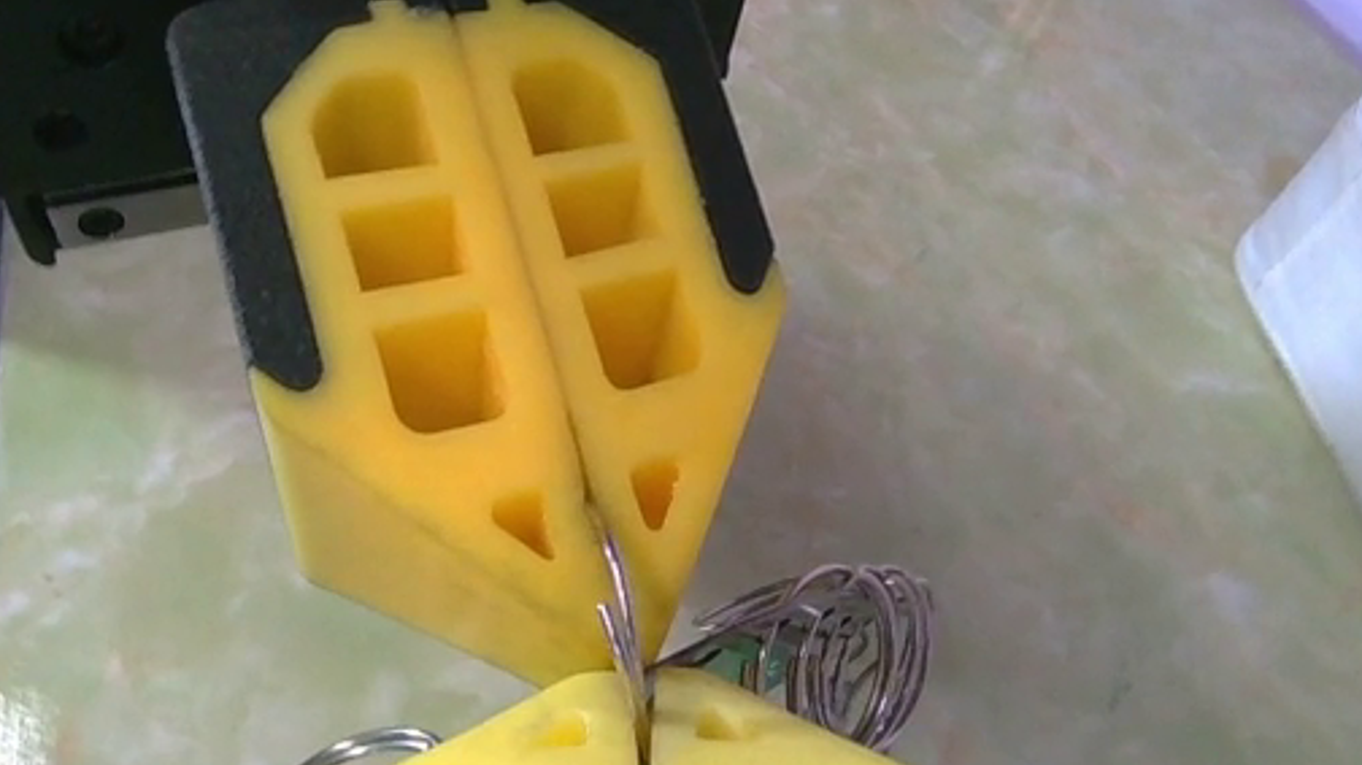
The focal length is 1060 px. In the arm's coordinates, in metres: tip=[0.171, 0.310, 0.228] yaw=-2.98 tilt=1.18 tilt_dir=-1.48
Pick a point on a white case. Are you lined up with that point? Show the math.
White case: at (1360, 260)
Spot straight below the gripper: (640, 727)
Gap right in the image: about 0.310 m
Gap up in the image: about 0.248 m
Image right, in the arm's axes = (cos(yaw), sin(yaw)) = (cos(-2.98), sin(-2.98)) = (-0.987, -0.161)
Image up, in the arm's axes = (-sin(yaw), cos(yaw)) = (0.161, -0.987)
Move = gap right * image right + gap up * image up = 0.310 * (-0.987, -0.161) + 0.248 * (0.161, -0.987) = (-0.266, -0.295) m
Target = tip + move = (0.171, 0.310) + (-0.266, -0.295) = (-0.095, 0.015) m
Distance to move = sqrt((-0.266)^2 + (-0.295)^2) = 0.397 m
Lined up (within 0.02 m)? 0.397 >= 0.02, so no
